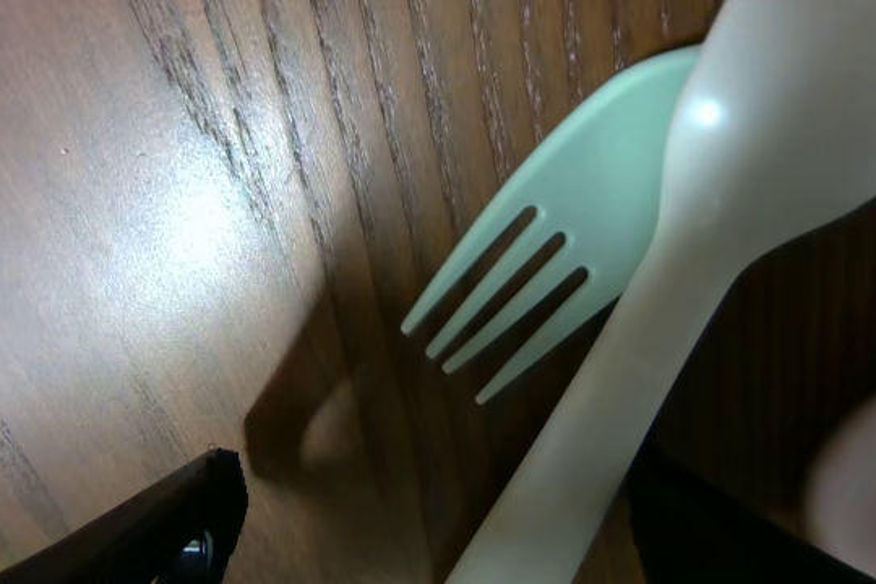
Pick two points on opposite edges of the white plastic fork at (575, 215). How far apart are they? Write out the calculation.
True span ≈ 2.3 cm
Opposite edges: (521, 168), (636, 267)
Apparent span = sqrt((636 - 521)^2 + (267 - 168)^2) = 152 px
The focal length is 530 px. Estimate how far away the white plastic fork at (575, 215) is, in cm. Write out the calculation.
Distance = focal length * true span / apparent span = 530 * 2.3 / 152 = 8.0 cm
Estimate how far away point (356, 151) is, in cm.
7.6
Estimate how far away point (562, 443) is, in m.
0.083
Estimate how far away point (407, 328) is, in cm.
8.7
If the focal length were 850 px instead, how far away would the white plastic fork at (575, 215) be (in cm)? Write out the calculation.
Distance = focal length * true span / apparent span = 850 * 2.3 / 152 = 12.9 cm
